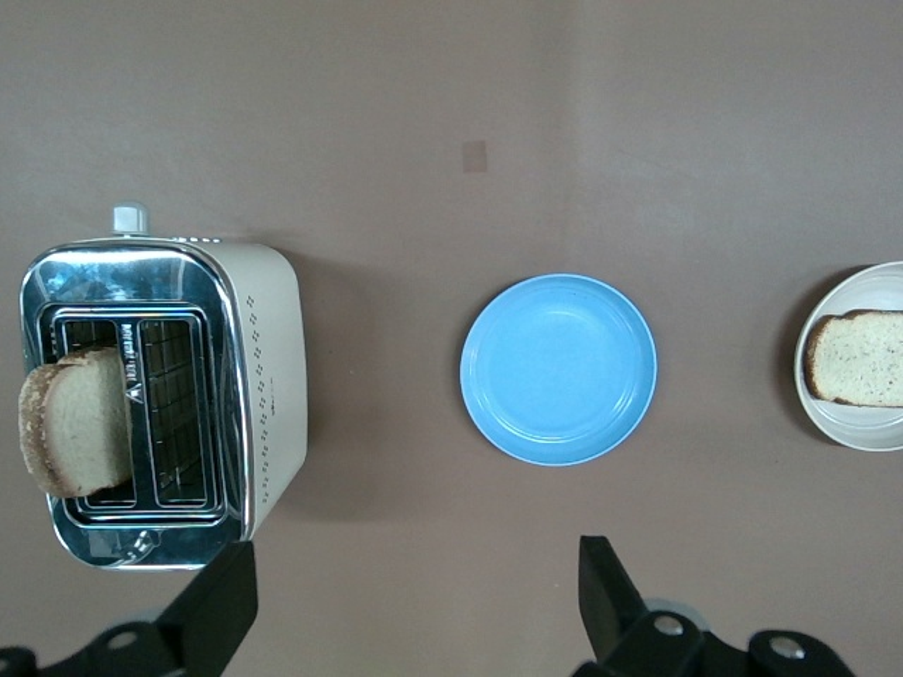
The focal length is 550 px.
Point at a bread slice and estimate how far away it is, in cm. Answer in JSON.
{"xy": [74, 412], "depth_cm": 36.4}
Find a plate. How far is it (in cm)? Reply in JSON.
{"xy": [559, 367], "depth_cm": 56.4}
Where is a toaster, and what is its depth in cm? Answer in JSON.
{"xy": [199, 313], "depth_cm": 37.5}
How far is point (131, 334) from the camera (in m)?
0.378
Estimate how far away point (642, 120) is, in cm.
53.1
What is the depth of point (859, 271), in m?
0.557
